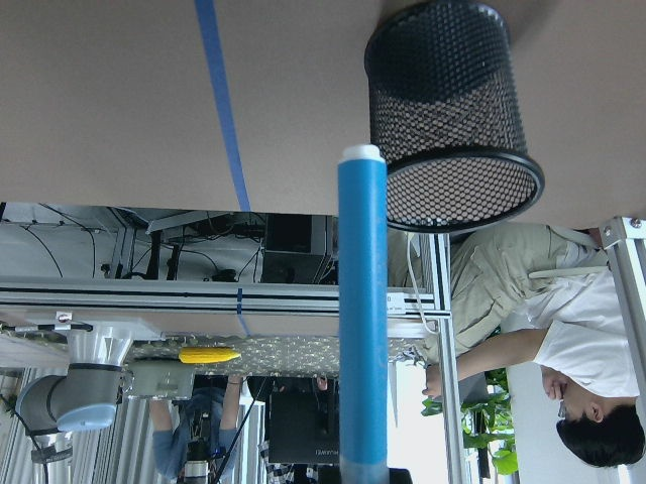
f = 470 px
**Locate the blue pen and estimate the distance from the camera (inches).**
[363, 303], 5.4 inches

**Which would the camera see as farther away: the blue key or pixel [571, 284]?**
not in the image

